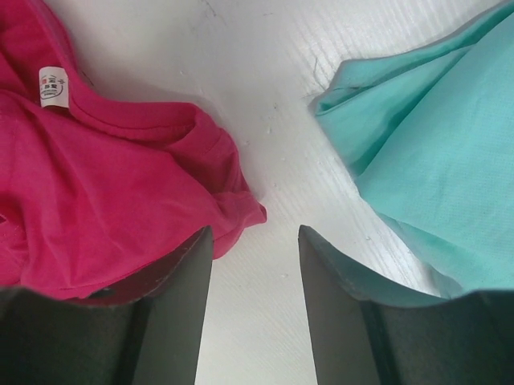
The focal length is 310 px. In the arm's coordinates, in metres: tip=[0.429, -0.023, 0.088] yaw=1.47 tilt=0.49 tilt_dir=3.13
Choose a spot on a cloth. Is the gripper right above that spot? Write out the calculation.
Cloth: pixel (418, 122)
Going straight down, the gripper lands at: (261, 180)
Offset right in the image ≈ 0.087 m
Offset up in the image ≈ 0.046 m
Image right, in the arm's axes = (cos(yaw), sin(yaw)) = (cos(1.47), sin(1.47)) = (0.101, 0.995)
Image up, in the arm's axes = (-sin(yaw), cos(yaw)) = (-0.995, 0.101)
Move = offset right × image right + offset up × image up = 0.087 × (0.101, 0.995) + 0.046 × (-0.995, 0.101) = (-0.037, 0.091) m
New position = tip + move = (0.429, -0.023) + (-0.037, 0.091) = (0.392, 0.068) m
Length of the move = √((-0.037)² + 0.091²) = 0.098 m
Lined up (within 0.02 m)? 0.098 ≥ 0.02, so no
